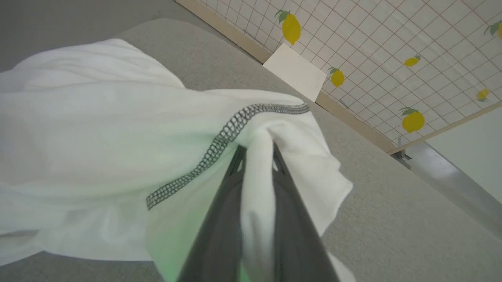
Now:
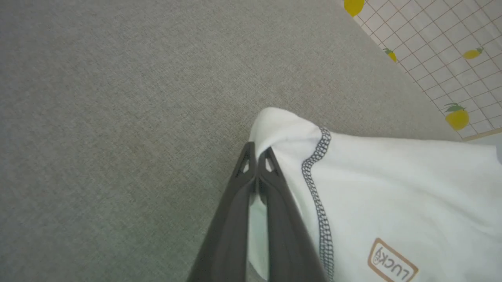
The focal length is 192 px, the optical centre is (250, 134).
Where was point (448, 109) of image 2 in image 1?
[403, 113]
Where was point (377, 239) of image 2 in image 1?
out of view
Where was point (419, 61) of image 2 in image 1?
[365, 74]
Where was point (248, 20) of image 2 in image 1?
hidden
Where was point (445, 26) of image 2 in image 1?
[381, 40]
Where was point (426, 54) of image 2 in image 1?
[370, 67]
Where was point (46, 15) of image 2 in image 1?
out of view
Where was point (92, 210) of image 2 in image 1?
out of view
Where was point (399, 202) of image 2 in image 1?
out of view
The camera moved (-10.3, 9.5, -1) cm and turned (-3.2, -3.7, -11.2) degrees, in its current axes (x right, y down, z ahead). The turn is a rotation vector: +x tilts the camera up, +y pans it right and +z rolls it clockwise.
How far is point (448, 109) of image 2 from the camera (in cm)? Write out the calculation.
In image 1: (403, 113)
Lens distortion: too large to triangulate
Estimated depth: about 68.5 cm
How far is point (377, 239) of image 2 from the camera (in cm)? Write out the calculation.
In image 1: out of view, so can't triangulate
Estimated depth: about 15.9 cm
